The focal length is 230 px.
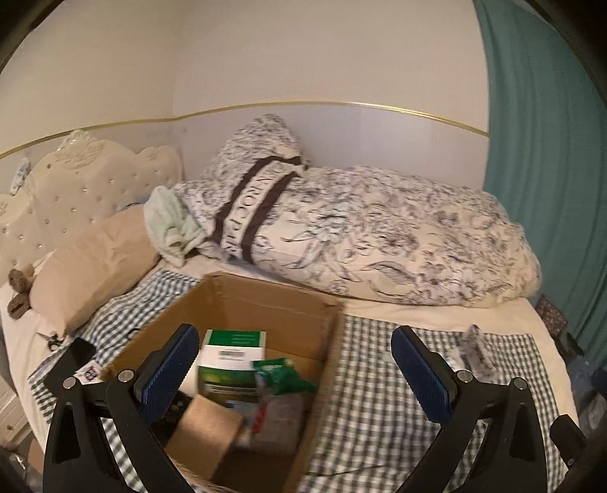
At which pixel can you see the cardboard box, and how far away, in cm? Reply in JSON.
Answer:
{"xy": [266, 300], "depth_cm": 36.4}

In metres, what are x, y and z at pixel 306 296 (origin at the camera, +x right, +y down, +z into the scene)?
(0.017, 0.052, 0.335)

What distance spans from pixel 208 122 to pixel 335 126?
0.865m

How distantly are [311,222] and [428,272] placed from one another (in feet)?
1.023

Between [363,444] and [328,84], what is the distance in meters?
1.419

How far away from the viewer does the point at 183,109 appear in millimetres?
1327

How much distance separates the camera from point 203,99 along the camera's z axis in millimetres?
1247

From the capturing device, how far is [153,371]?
66mm

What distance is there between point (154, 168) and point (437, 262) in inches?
64.31

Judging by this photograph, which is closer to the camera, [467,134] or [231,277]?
[231,277]

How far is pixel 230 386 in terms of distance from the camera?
302 millimetres

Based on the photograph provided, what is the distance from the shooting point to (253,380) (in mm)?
296

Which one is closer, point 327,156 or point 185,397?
point 185,397

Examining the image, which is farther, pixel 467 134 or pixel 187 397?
pixel 467 134

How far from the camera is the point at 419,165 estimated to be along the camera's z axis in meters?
1.017

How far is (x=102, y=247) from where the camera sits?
0.519 m

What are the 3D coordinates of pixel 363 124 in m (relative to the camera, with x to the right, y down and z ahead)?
(0.355, -0.702, 1.030)

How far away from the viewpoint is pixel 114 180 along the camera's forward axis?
3.307 ft
